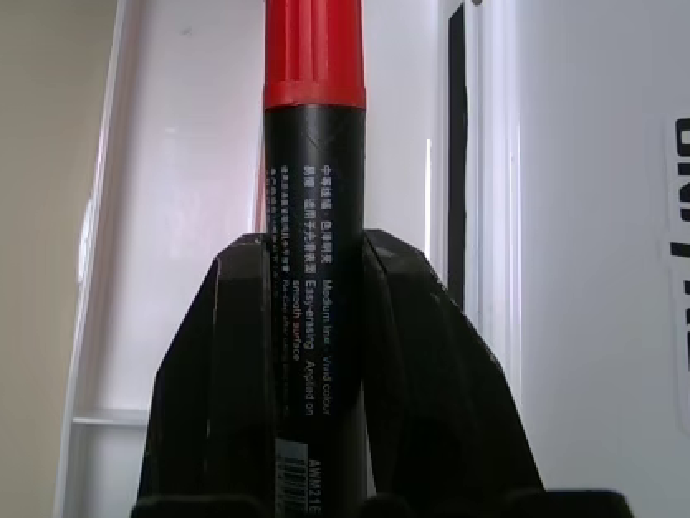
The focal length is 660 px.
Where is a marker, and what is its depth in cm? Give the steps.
Location: (315, 70)
Edge pixels: (267, 225), (361, 225)
Span in pixels = 361 − 267 = 94 px
Physical span ≈ 1.6 cm
Distance = focal length × physical span ÷ span in pixels = 660 × 1.6 ÷ 94 = 11.2 cm
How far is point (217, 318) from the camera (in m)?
0.093
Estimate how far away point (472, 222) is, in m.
0.153
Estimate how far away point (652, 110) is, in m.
0.119
